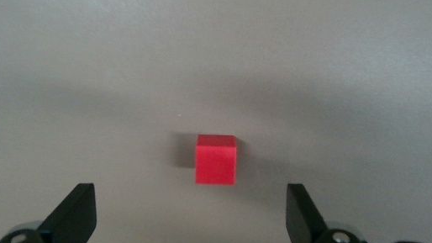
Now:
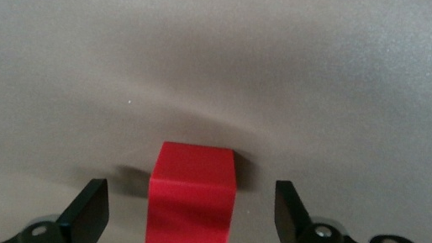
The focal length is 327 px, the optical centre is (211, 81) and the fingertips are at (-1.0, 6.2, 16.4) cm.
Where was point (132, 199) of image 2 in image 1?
[180, 161]
